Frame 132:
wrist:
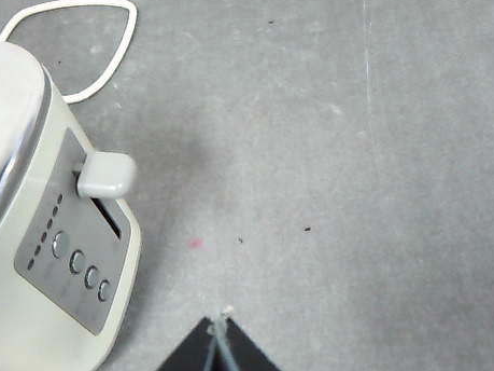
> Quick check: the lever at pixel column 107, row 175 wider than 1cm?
Yep
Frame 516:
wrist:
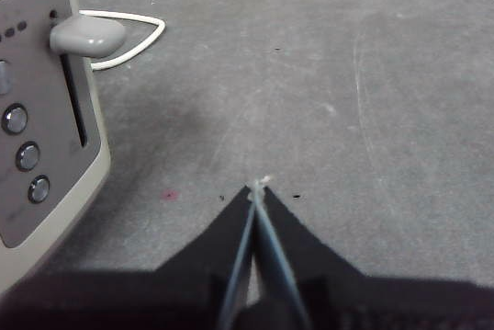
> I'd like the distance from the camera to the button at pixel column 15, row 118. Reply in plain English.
The camera depth at the button at pixel column 15, row 118 is 18.1cm.
